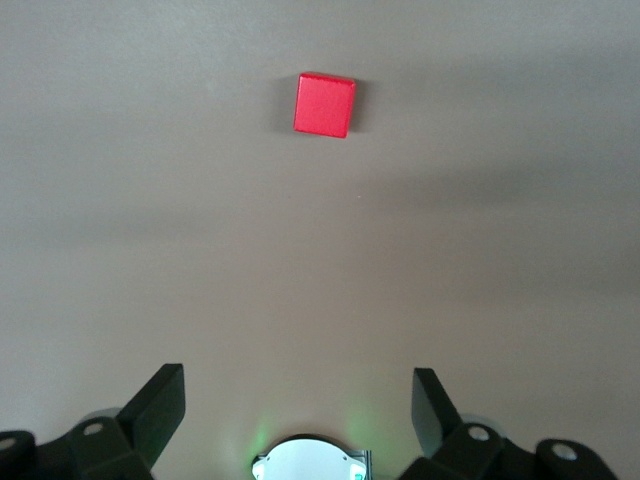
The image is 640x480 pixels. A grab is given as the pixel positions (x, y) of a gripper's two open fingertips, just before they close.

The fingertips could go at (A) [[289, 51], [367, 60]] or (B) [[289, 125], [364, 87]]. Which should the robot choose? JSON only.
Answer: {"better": "B", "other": "slips"}

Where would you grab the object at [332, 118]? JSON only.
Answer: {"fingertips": [[287, 96], [361, 109]]}

